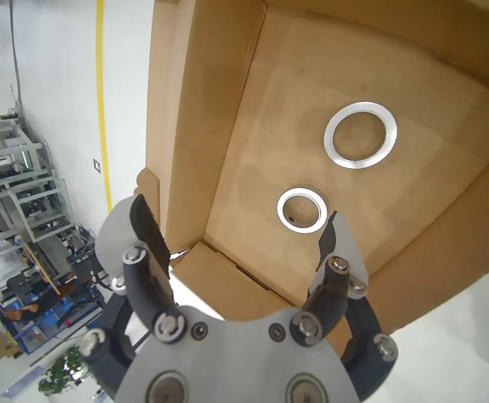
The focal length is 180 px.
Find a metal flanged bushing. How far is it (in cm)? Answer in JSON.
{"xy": [372, 108], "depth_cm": 12.4}
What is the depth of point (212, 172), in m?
0.222
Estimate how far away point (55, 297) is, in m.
2.912
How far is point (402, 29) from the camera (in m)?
0.097
